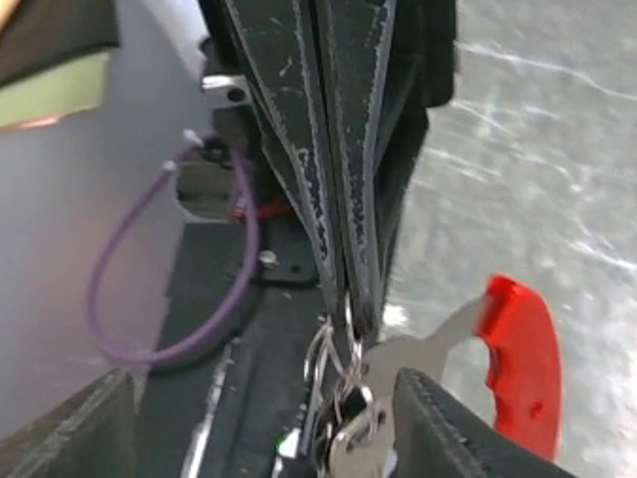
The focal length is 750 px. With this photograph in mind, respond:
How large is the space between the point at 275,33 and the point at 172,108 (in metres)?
0.498

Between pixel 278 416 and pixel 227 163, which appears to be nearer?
pixel 278 416

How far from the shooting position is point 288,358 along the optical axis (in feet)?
1.647

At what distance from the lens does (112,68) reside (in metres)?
0.703

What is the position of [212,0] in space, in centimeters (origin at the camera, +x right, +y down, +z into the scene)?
(-3.0, -6.6, 21.0)

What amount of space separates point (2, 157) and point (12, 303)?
16.2cm

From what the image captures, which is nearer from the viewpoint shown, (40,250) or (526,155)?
(526,155)

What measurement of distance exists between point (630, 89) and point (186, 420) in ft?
1.316

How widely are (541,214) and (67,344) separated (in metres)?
0.356

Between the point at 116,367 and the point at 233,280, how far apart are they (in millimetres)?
105

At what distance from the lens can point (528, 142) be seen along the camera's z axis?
1.834 ft

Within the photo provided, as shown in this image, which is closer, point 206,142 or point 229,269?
point 229,269

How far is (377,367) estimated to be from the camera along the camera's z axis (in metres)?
0.184

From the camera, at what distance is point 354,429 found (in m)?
0.179

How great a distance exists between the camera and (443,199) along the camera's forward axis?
548 mm

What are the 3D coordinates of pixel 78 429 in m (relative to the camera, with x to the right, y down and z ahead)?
(-0.035, 0.028, 0.105)

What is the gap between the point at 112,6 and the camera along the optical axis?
746 millimetres

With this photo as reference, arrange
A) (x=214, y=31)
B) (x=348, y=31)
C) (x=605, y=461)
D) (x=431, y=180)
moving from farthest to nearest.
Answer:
1. (x=431, y=180)
2. (x=605, y=461)
3. (x=214, y=31)
4. (x=348, y=31)

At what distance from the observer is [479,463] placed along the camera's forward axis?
0.304ft

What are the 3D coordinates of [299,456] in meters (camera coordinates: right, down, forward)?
(-0.012, 0.138, 0.465)

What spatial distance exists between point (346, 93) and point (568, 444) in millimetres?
331

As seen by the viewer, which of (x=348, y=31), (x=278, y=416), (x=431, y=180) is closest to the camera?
(x=348, y=31)

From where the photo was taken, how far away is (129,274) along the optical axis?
56.8 cm
